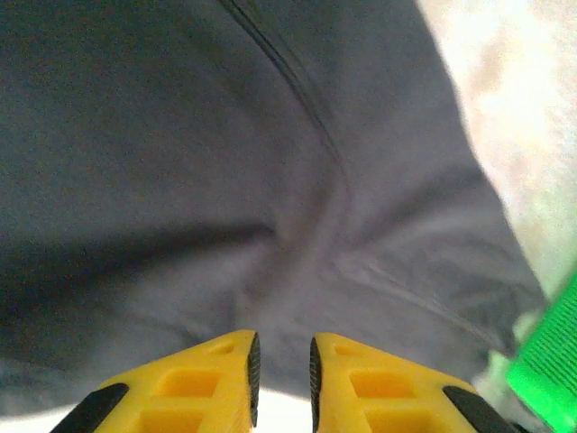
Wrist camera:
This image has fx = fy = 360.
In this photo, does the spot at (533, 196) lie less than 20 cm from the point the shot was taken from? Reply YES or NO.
NO
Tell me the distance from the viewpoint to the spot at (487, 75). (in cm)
Depth: 24.4 cm.
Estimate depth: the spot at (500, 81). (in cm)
Roughly 25.6 cm from the viewpoint.
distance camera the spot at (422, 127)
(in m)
It's about 0.227 m away.
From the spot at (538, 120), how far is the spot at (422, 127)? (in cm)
Somewhere around 16.0 cm.
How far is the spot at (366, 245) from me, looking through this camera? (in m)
Close to 0.239 m.
